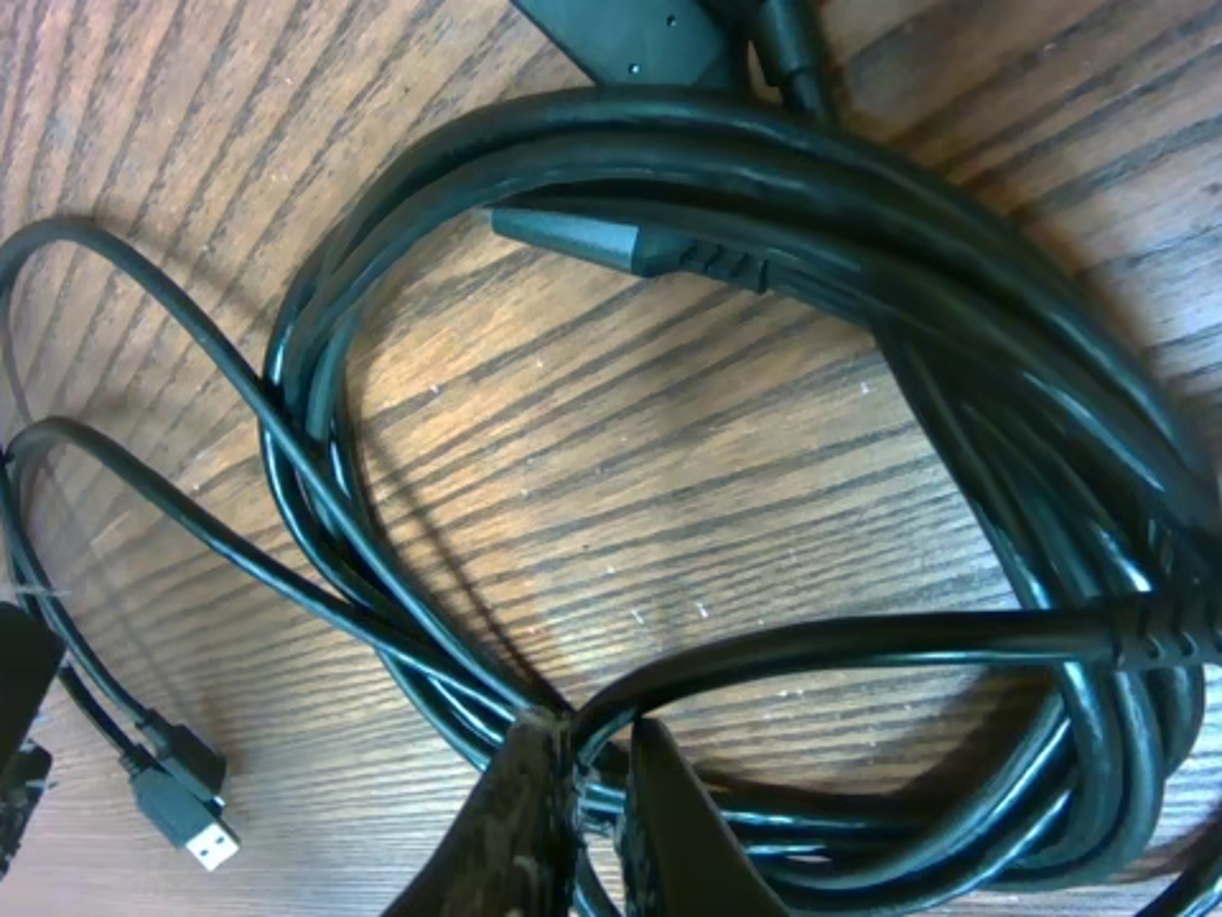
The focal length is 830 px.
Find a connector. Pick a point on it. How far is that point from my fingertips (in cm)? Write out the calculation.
Where the fingertips would meet: at (607, 758), depth ≈ 9.5 cm
Connector: at (184, 816), depth ≈ 26.0 cm
Ahead = object depth − fingertip depth = 26.0 − 9.5 = 16.5 cm
Right of the fingertips ≈ -13.4 cm
Down from the fingertips ≈ 8.0 cm
Distance = √(ahead² + right² + down²) = √(16.5² + (-13.4)² + 8.0²) = 22.7 cm
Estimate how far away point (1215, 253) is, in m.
0.080
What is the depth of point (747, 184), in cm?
8.0
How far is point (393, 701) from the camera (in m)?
0.190
